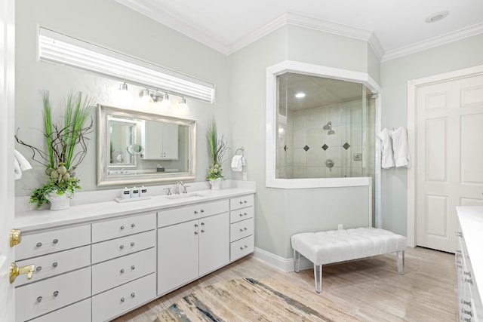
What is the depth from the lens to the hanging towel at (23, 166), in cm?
153.2
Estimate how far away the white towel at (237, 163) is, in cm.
310.9
